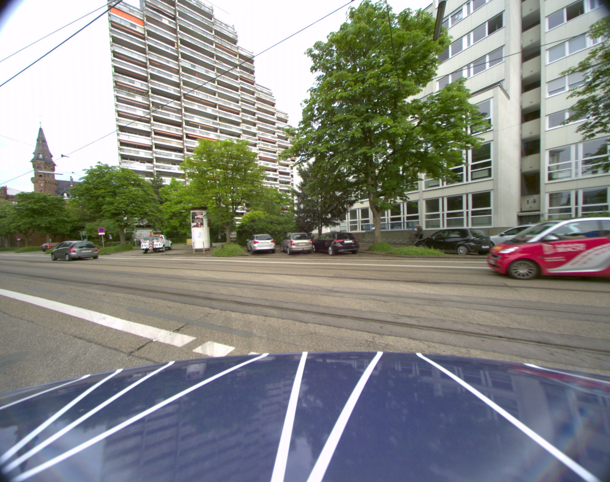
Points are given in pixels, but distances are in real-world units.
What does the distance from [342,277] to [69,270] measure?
14.7m

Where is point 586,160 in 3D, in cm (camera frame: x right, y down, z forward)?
(2242, -639, 1761)

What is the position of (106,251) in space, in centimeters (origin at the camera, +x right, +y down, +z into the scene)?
(-2179, 122, 2447)

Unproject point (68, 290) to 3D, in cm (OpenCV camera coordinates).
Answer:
(-759, 159, 715)

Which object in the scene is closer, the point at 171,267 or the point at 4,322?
the point at 4,322

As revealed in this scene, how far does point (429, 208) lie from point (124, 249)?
35.7 meters

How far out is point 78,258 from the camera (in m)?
16.9

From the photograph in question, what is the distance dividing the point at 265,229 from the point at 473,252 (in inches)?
702

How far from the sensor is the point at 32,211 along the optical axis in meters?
37.9

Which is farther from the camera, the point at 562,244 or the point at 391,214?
the point at 391,214

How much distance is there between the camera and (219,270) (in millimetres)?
9971

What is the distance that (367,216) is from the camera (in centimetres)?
3073

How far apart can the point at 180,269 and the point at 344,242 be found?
8691 mm

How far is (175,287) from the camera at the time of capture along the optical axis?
694 centimetres

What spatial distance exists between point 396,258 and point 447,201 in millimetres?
17059

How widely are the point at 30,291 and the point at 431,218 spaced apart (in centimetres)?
2604

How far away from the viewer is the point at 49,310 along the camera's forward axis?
5.21 meters

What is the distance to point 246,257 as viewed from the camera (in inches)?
607

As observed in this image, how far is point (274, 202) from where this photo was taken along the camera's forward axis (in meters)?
48.1

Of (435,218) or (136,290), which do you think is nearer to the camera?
(136,290)

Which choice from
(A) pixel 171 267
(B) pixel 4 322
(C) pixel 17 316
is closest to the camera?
(B) pixel 4 322

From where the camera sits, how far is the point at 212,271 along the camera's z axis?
9761 mm

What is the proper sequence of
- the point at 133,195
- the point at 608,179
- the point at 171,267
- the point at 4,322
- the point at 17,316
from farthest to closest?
1. the point at 133,195
2. the point at 608,179
3. the point at 171,267
4. the point at 17,316
5. the point at 4,322
